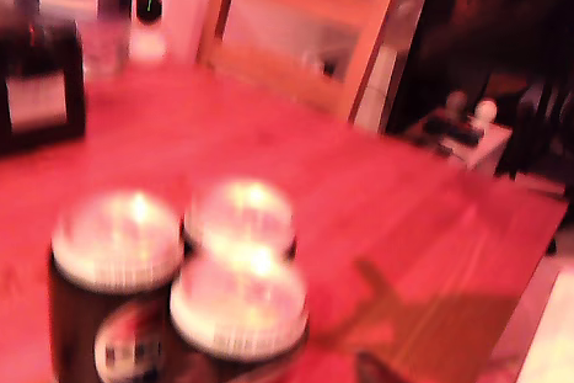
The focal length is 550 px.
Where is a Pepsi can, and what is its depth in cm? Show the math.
Position in the image: (241, 213)
Opposite edges: (185, 216), (291, 219)
Span in the image = √((291 - 185)² + (219 - 216)²) = 106 px
True span ≈ 5.7 cm
Distance = focal length × true span / span in the image = 550 × 5.7 / 106 = 29.6 cm
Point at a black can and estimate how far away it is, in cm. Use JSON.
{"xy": [239, 306], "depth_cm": 22.6}
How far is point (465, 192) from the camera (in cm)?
66.5
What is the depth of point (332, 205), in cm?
57.6
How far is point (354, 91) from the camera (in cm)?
88.3
